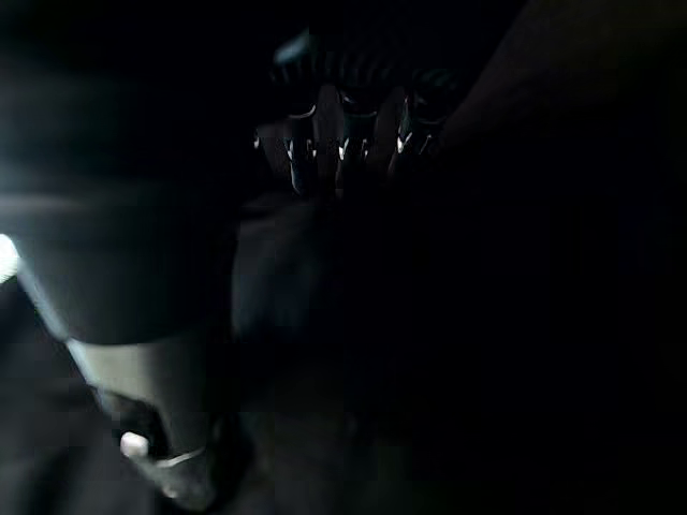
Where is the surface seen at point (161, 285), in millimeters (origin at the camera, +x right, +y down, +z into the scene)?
(-39, 4, 73)

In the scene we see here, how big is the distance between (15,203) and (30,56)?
0.092ft

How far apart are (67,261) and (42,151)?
0.091 ft

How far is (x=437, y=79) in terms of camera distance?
6.8cm

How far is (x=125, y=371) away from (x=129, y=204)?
1.63 inches

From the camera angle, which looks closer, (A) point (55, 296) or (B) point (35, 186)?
(B) point (35, 186)

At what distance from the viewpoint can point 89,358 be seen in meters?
0.07

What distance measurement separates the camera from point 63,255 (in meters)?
0.06

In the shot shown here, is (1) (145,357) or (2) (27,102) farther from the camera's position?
(1) (145,357)

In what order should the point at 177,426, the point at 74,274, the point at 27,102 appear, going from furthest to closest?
the point at 177,426, the point at 74,274, the point at 27,102

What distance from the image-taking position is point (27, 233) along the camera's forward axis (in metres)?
0.06

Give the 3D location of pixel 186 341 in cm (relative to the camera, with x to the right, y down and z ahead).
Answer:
(-3.6, 1.7, 7.8)

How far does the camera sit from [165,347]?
0.07 m

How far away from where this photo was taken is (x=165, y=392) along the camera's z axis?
7.8 cm

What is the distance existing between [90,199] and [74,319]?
3.9cm

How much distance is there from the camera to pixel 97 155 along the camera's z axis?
0.153ft

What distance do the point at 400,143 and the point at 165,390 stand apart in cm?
9.5

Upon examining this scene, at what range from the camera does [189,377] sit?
8.0 cm

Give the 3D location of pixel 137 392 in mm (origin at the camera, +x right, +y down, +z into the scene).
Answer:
(-46, 29, 76)

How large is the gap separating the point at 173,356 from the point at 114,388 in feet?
0.05

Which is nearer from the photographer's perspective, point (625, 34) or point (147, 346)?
point (147, 346)

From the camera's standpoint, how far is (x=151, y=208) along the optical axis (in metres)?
0.05

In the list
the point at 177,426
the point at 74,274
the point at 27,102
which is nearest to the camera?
the point at 27,102
